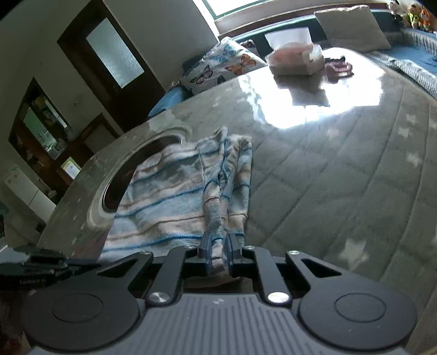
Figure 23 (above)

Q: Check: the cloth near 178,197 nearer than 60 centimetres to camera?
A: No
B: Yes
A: B
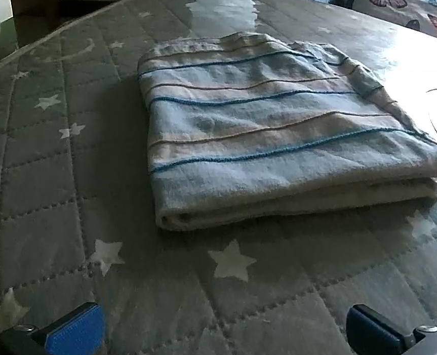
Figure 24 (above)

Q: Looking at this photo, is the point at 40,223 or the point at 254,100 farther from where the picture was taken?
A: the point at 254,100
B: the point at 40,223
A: A
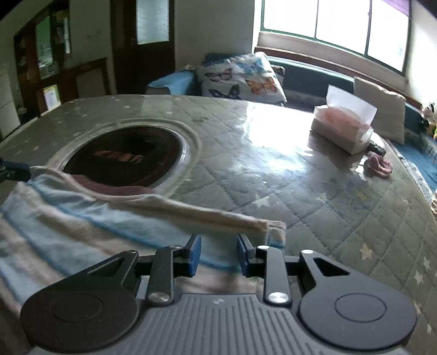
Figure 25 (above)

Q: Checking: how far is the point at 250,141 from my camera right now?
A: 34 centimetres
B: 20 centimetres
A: A
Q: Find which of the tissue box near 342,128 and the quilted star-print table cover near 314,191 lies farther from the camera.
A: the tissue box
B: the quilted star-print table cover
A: A
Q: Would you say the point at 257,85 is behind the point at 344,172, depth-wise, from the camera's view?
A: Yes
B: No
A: A
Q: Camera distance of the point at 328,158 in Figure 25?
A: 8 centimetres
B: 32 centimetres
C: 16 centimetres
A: B
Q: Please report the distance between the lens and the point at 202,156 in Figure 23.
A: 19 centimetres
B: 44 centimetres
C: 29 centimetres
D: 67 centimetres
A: C
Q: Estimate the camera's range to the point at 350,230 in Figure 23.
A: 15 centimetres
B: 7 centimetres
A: A
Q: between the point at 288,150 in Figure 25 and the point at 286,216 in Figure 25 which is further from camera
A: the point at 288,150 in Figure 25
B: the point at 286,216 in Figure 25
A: A
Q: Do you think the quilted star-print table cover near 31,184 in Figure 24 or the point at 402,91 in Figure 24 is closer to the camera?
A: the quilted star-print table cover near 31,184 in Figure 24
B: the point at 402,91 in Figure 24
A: A
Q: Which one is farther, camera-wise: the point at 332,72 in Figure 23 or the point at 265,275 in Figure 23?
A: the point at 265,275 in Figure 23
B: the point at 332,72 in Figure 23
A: B
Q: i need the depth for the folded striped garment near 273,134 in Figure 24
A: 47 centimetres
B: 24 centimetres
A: B
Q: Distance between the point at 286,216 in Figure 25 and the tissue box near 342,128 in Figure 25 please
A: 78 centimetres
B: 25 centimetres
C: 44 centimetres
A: B
